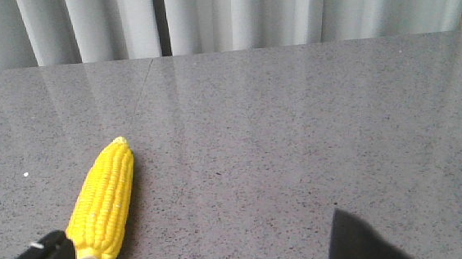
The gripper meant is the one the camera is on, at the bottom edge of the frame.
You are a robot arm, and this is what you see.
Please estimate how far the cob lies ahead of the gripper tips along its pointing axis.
Estimated 19.5cm.
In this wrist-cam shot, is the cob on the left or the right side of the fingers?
Left.
